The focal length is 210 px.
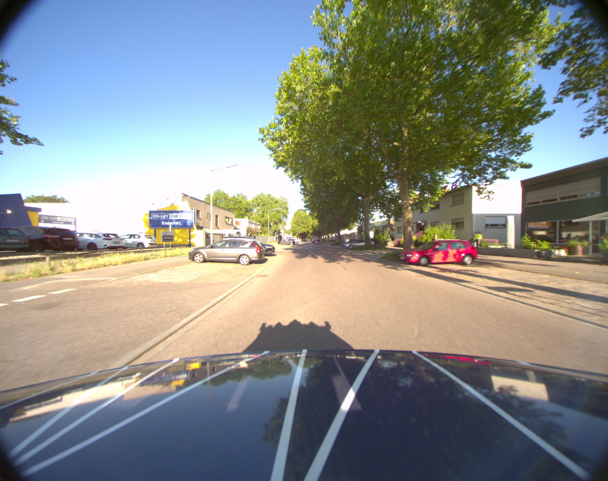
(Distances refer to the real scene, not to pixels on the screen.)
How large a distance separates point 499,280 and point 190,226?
29759mm

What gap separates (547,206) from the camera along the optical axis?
1751cm

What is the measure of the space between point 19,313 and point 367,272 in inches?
426

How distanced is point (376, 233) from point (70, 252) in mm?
43968

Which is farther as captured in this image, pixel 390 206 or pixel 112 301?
pixel 390 206

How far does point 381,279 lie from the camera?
8.62 m

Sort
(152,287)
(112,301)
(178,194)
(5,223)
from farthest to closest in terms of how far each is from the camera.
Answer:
(178,194) > (5,223) > (152,287) > (112,301)

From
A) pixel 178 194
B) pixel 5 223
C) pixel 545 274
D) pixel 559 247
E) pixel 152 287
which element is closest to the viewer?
pixel 152 287

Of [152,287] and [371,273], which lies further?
[371,273]

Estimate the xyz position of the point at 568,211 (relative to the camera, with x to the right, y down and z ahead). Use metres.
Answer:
(19.79, -2.31, 16.02)

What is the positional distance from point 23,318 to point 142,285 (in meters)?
3.16

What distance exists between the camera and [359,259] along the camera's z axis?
628 inches

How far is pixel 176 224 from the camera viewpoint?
27.6 metres

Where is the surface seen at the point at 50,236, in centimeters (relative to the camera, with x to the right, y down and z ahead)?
(-1488, -37, 1249)

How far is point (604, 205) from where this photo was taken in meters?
14.1

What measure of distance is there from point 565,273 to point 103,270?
2012 centimetres

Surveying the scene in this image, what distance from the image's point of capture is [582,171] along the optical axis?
1522cm

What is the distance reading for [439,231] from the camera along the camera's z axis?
1046 inches

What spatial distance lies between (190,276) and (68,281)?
153 inches

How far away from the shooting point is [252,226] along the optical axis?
230 ft

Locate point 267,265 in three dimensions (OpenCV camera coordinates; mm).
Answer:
(-2402, 1441, 13739)

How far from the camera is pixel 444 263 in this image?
42.6 feet
